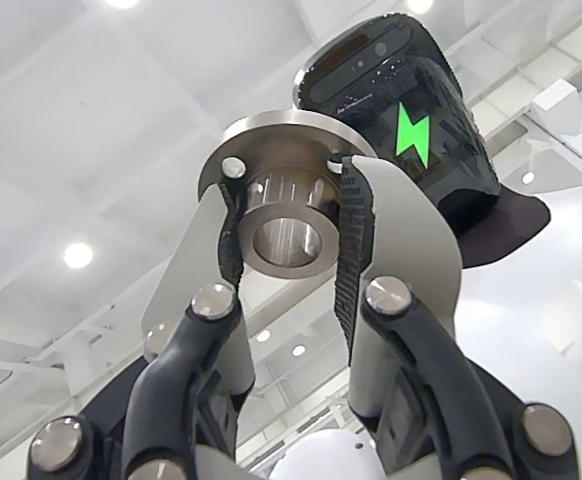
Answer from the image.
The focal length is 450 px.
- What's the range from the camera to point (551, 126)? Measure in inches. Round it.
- Approximately 175 inches.
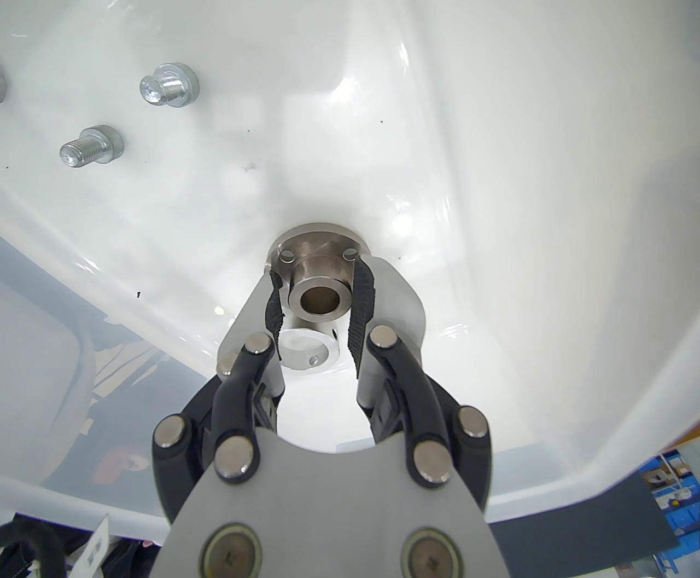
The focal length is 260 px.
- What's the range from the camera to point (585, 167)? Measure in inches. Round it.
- Approximately 4 inches.
